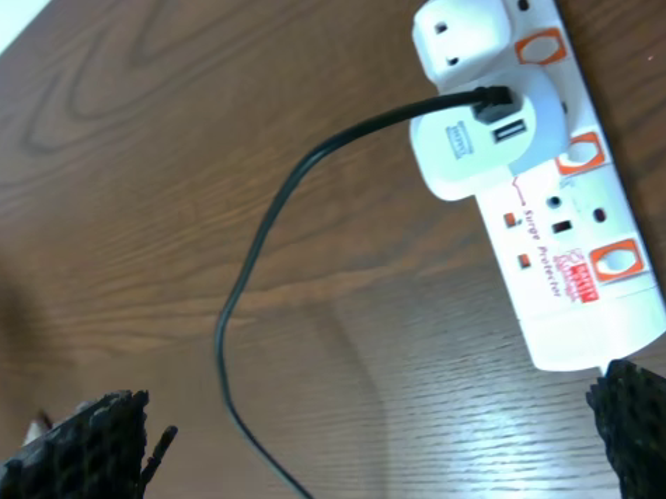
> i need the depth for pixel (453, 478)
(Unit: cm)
29.2 cm
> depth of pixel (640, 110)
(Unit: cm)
21.6 cm
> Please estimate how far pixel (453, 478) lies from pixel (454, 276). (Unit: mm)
134 mm
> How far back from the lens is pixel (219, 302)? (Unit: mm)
380 mm
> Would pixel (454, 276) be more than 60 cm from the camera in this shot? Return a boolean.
false
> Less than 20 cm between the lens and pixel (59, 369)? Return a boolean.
false
